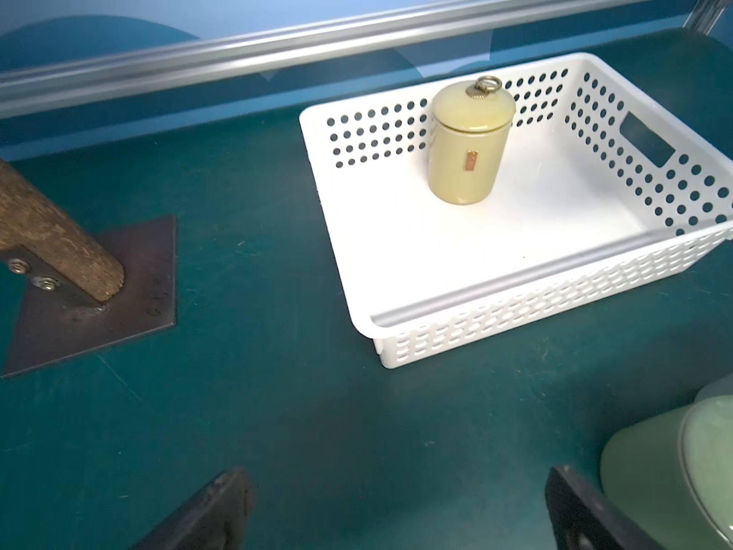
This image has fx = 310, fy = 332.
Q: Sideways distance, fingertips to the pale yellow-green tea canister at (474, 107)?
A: Right by 2.7 inches
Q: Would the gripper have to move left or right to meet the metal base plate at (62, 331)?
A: Left
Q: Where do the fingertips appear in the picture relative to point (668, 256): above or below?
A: Below
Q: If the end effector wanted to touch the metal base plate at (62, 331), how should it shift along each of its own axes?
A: Left by 11.8 inches; down by 2.3 inches; forward by 6.7 inches
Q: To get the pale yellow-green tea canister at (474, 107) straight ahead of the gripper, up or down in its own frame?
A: Up
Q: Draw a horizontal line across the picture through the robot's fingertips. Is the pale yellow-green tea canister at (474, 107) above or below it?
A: Above
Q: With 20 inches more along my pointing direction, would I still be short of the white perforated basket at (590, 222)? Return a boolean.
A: False
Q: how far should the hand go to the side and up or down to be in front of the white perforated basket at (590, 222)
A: Right by 8.0 inches; up by 0.3 inches
